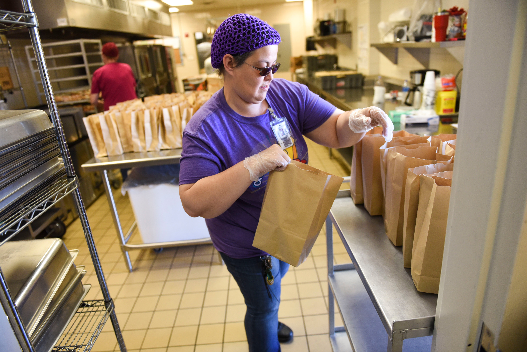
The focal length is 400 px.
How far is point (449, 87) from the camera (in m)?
2.625
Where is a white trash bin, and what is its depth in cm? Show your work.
Position in the image: (161, 205)
Edge pixels: (134, 168), (185, 239)
Size in pixels = √((185 - 134)² + (239 - 168)²) = 87 px
Physical size ≈ 59.8 cm
Distance = focal length · physical size / size in pixels = 400 · 59.8 / 87 = 274.9 cm
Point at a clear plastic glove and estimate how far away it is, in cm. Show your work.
Position in the image: (266, 162)
Edge pixels: (247, 169), (286, 154)
Size in pixels = √((286 - 247)² + (169 - 154)²) = 42 px
Physical size ≈ 13.0 cm
Distance = focal length · physical size / size in pixels = 400 · 13.0 / 42 = 123.8 cm
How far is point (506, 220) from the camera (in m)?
0.719
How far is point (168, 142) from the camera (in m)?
2.683
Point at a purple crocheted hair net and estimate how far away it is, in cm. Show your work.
Position in the image: (241, 37)
Edge pixels: (211, 47), (272, 27)
Size in pixels = √((272 - 211)² + (47 - 27)²) = 64 px
Physical size ≈ 20.7 cm
Distance = focal length · physical size / size in pixels = 400 · 20.7 / 64 = 129.4 cm
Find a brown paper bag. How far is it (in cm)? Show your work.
Position in the image: (430, 230)
Edge pixels: (423, 291), (437, 173)
Size in pixels = √((437 - 423)² + (291 - 173)²) = 119 px
Physical size ≈ 30.7 cm
Distance = focal length · physical size / size in pixels = 400 · 30.7 / 119 = 103.2 cm
